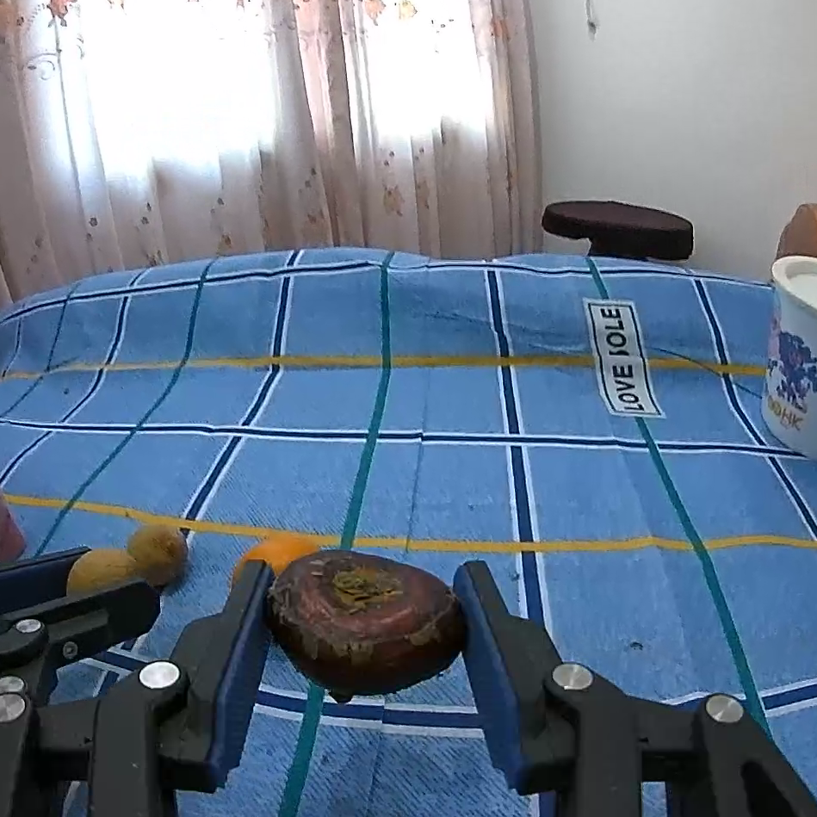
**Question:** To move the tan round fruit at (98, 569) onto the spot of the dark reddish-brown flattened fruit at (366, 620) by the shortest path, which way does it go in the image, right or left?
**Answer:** right

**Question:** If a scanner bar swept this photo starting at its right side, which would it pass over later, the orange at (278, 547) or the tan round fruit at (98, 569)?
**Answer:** the tan round fruit

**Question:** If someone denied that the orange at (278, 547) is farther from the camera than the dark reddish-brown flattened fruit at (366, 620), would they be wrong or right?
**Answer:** wrong

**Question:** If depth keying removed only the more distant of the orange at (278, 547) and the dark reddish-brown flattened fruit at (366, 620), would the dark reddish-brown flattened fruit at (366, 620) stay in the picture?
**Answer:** yes

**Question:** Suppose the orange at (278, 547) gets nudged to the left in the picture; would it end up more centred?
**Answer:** no

